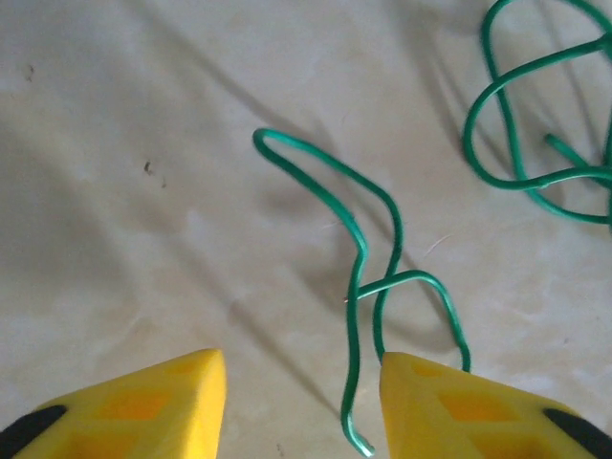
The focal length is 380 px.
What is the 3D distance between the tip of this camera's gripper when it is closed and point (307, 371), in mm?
17

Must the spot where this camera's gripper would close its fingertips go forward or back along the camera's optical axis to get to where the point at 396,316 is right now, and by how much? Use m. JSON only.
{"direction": "forward", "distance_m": 0.023}

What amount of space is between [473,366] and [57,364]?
0.12m

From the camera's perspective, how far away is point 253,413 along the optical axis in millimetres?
106

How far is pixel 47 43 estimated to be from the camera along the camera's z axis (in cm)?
9.6

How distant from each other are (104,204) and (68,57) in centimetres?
3.9

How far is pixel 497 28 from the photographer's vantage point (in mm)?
130

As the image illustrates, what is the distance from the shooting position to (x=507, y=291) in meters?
0.13

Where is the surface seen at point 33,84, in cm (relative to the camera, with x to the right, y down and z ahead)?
(-6.8, -3.8, 9.5)

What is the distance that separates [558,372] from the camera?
5.17 inches

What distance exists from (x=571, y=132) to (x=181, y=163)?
137 millimetres

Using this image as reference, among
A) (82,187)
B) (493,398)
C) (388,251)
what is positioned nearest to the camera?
(493,398)

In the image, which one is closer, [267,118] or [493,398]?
[493,398]

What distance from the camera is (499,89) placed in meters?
0.13

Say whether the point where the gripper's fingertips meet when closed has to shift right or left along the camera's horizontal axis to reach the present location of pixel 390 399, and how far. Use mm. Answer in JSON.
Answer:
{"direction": "right", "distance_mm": 19}

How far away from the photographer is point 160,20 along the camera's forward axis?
103mm

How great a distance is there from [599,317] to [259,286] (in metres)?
0.13

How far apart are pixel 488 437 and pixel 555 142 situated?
115 millimetres

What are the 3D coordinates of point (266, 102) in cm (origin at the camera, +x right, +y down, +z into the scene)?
(-1.0, -3.8, 10.9)

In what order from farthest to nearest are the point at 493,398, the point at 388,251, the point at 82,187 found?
the point at 388,251, the point at 82,187, the point at 493,398

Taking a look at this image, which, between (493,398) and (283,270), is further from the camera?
(283,270)

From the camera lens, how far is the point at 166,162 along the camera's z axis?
0.335 feet

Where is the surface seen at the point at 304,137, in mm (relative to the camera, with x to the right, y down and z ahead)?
(1, -28, 112)

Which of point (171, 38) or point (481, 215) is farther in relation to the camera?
point (481, 215)

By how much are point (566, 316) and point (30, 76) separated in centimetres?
18.2

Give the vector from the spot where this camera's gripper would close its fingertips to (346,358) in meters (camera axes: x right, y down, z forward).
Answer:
(0.013, 0.003, 0.019)

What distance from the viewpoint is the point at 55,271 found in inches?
3.74
